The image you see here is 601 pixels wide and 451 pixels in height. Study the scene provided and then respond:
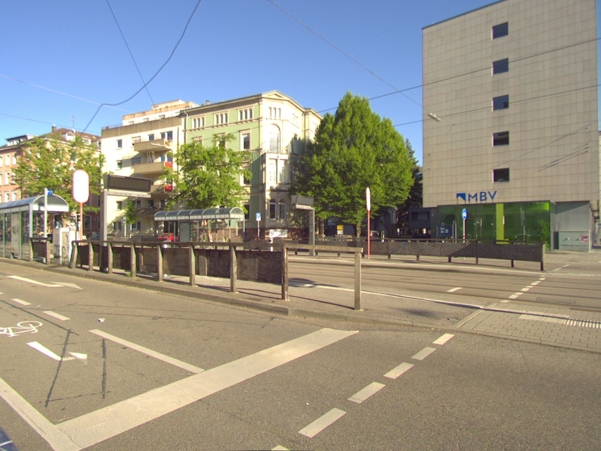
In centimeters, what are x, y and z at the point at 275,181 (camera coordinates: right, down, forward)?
(-323, -544, 4764)

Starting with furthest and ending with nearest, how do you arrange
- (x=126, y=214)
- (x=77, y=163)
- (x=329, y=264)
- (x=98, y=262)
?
(x=77, y=163)
(x=126, y=214)
(x=329, y=264)
(x=98, y=262)

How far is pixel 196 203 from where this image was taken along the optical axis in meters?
37.5

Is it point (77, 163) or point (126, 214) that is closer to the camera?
point (126, 214)

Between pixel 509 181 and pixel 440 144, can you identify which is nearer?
pixel 509 181

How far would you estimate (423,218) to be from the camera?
246 feet

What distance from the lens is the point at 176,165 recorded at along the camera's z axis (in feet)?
122

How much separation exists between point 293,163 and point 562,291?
35518 mm

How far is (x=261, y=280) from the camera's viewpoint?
7624mm

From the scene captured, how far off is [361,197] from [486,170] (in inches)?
468

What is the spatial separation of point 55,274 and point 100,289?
4.59 m

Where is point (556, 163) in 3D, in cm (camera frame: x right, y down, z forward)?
(2169, -511, 3371)

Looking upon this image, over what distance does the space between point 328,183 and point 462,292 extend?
2569 centimetres

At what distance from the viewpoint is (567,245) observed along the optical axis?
32943mm

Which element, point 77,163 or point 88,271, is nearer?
point 88,271

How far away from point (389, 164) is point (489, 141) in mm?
9610

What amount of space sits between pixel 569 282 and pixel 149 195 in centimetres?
1345

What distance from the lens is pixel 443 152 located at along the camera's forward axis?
129 feet

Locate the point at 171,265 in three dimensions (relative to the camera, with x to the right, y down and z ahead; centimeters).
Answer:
(-335, 100, 951)

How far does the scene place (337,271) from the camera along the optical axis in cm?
1461

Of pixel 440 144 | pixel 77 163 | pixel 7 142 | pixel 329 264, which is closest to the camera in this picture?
pixel 329 264

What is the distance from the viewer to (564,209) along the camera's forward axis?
33590mm

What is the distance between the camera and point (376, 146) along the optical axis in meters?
36.3
